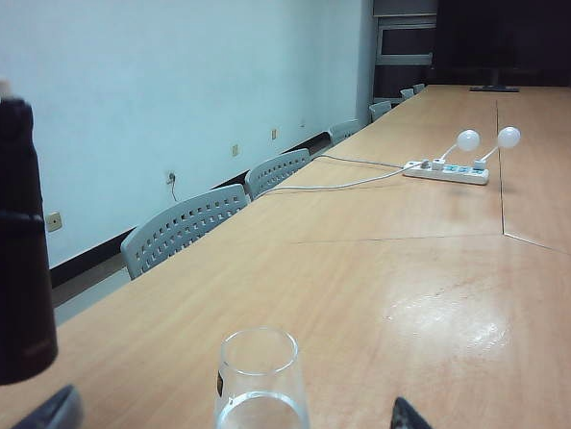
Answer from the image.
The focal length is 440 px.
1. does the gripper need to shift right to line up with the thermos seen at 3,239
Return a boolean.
false
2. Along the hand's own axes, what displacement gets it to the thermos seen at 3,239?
173 mm to the left / 76 mm down / 178 mm forward
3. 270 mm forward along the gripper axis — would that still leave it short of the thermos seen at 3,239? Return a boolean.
false
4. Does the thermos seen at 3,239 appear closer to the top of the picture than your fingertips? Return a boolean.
true
